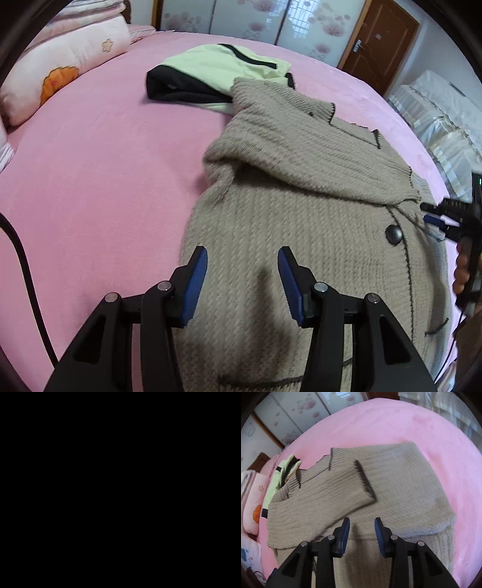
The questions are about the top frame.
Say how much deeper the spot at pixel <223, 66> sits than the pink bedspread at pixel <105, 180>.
Relative to the camera, the spot at pixel <223, 66> is deeper than the pink bedspread at pixel <105, 180> by 14.3cm.
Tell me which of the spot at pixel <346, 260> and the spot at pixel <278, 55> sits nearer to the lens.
When the spot at pixel <346, 260> and the spot at pixel <278, 55> are compared by distance to the camera, the closer is the spot at pixel <346, 260>.
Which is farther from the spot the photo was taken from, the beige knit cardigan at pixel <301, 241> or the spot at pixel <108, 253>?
Between the beige knit cardigan at pixel <301, 241> and the spot at pixel <108, 253>, the more distant from the lens is the beige knit cardigan at pixel <301, 241>.
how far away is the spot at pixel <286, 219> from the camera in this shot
From the viewpoint of this photo, the spot at pixel <286, 219> is 16.0cm away.
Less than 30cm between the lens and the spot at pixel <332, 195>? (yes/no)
Yes
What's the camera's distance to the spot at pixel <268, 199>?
From the lens, the spot at pixel <268, 199> is about 16.7cm away.
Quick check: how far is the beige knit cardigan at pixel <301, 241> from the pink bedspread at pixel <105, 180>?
The straight-line distance between the beige knit cardigan at pixel <301, 241> and the pink bedspread at pixel <105, 180> is 19.3cm.
